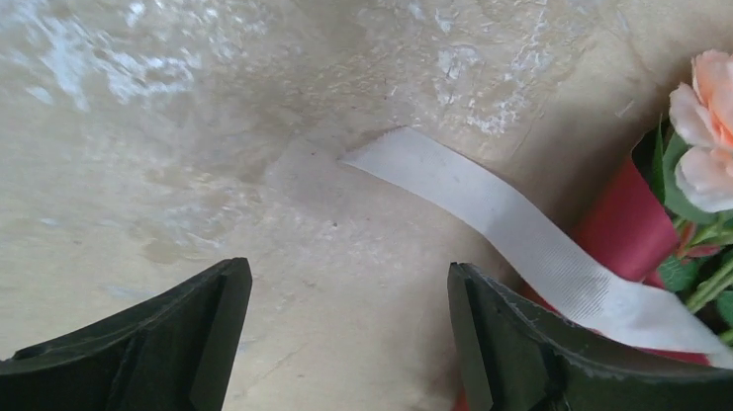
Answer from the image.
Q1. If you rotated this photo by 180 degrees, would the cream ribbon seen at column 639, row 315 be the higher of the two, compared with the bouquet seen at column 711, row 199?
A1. yes

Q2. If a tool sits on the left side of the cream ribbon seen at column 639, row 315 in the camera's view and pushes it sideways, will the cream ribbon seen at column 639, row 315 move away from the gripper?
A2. yes

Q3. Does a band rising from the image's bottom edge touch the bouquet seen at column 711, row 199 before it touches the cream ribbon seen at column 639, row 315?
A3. no

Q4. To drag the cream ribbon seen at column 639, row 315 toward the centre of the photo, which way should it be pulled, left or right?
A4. left

